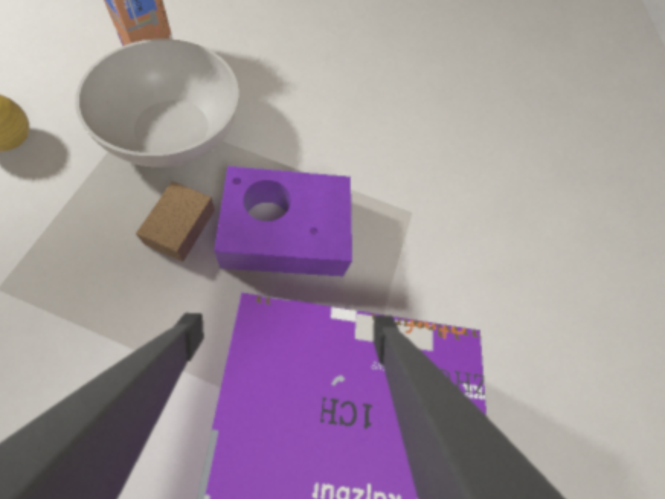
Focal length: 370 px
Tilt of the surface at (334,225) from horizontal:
0 deg
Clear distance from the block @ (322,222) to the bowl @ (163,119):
2.8 centimetres
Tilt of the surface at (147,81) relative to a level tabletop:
45 deg
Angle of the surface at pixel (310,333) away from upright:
90 deg
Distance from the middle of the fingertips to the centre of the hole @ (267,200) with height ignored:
14.2 centimetres
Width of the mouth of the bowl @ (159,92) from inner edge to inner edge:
14.8 centimetres
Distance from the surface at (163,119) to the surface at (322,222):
22.6 centimetres
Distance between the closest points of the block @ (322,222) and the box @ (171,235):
1.3 centimetres
